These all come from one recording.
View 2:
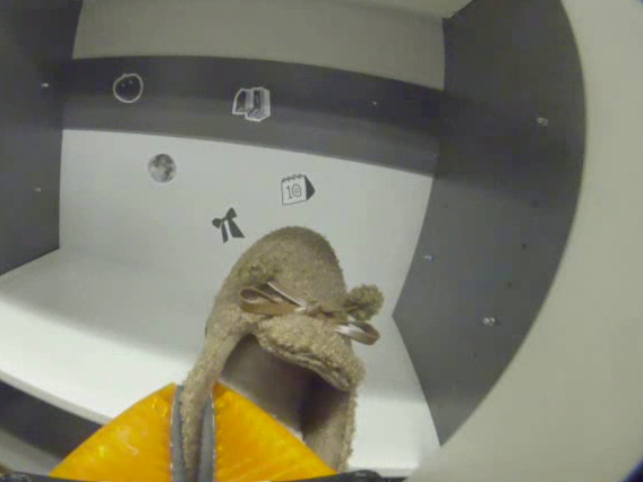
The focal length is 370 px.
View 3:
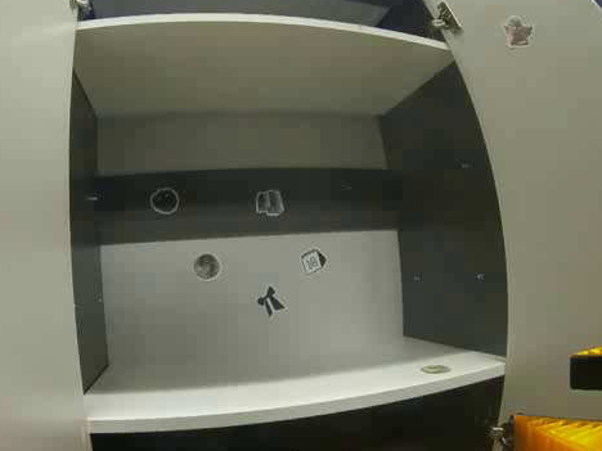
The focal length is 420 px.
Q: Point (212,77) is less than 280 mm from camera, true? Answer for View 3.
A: No.
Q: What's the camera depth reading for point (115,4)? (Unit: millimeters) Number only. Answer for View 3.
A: 509
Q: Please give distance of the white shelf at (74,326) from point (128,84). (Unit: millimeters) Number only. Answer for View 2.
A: 356
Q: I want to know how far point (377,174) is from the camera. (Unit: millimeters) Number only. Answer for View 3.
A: 693
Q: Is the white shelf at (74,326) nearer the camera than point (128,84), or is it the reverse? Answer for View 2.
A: white shelf at (74,326)
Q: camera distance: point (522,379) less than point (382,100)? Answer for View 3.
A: Yes.
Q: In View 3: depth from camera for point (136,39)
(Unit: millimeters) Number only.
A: 406
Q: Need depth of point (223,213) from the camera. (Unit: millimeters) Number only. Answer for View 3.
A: 597
